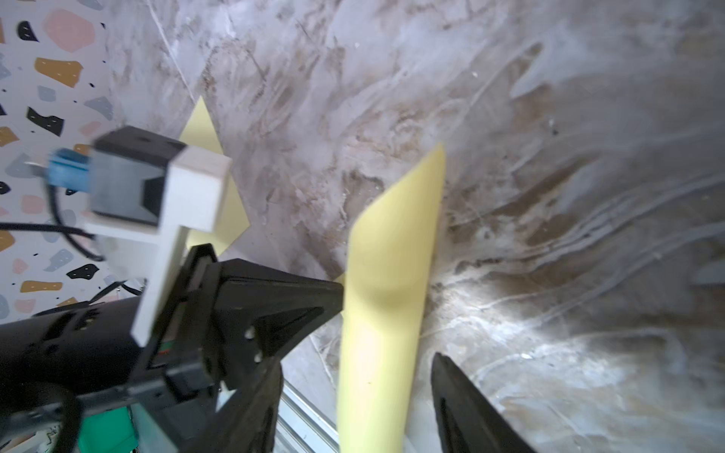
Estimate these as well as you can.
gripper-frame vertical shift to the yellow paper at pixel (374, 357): 3.1 cm down.
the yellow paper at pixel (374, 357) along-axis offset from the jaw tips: 2.9 cm.
